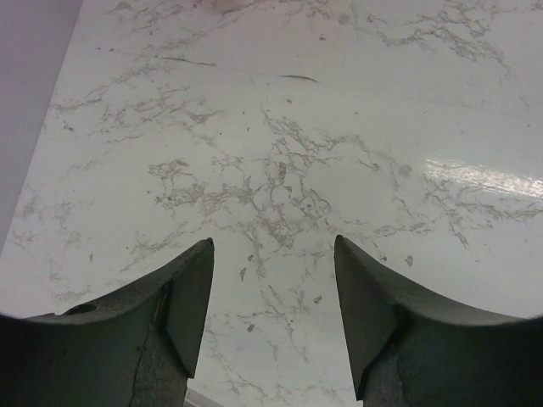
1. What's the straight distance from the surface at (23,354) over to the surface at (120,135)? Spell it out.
Forty-eight centimetres.
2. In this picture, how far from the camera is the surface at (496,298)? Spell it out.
Thirty-one centimetres.
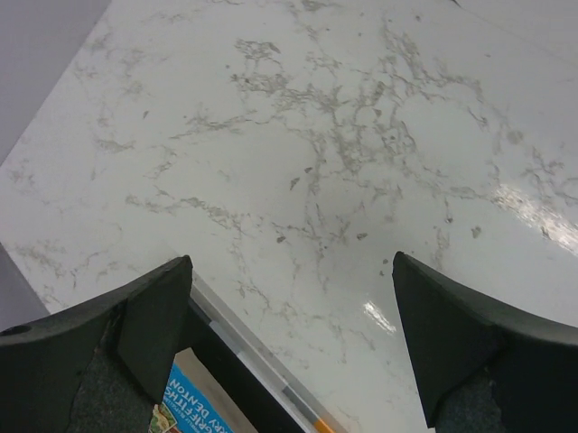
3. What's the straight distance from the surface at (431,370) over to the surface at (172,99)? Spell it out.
Forty-four centimetres.
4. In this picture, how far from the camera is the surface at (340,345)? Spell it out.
Thirty-five centimetres.
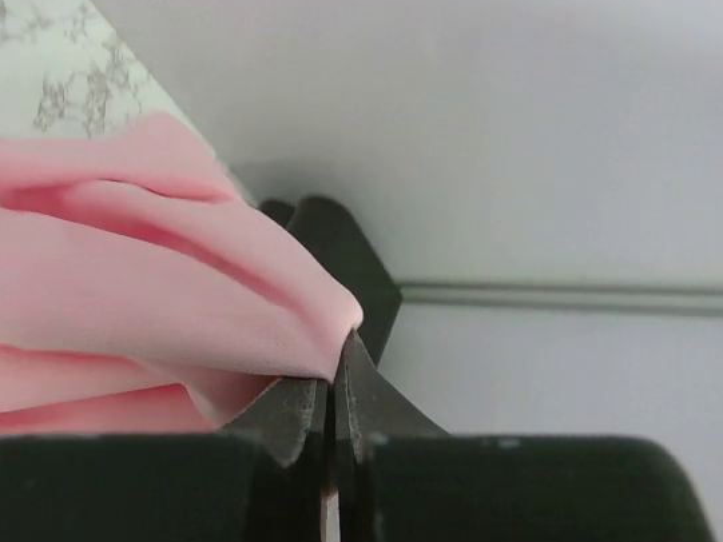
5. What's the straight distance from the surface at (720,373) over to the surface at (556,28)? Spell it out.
Thirty-six centimetres.
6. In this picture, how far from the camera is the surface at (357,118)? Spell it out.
Fifty centimetres.
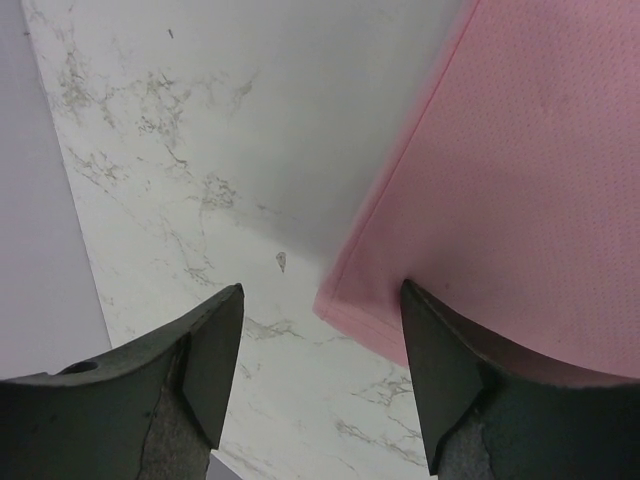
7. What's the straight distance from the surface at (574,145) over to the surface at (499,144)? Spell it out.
Two centimetres.
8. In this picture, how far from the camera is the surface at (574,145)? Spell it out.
Ten centimetres.
